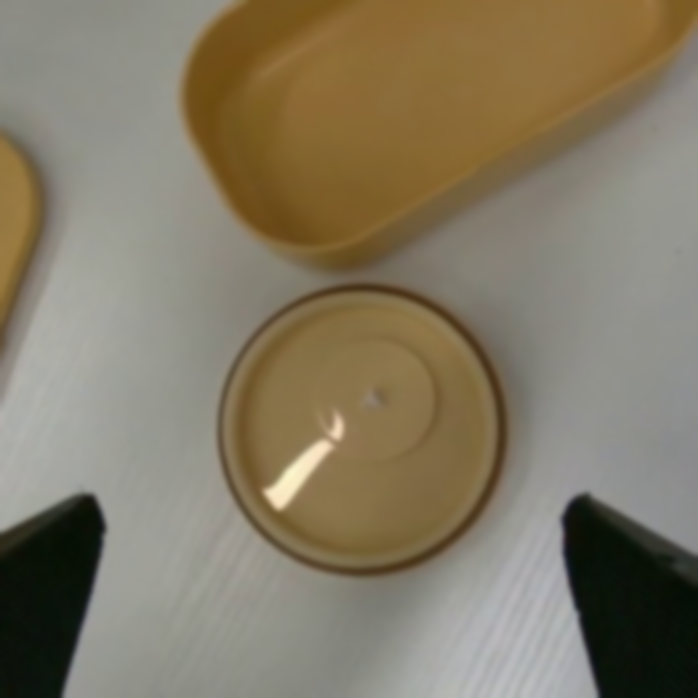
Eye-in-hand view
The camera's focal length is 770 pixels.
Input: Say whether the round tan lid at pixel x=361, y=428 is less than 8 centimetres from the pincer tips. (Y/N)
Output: N
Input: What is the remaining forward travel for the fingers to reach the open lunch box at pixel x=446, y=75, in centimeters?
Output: 21.9 centimetres
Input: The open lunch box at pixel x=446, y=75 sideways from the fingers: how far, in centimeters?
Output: right by 4.4 centimetres
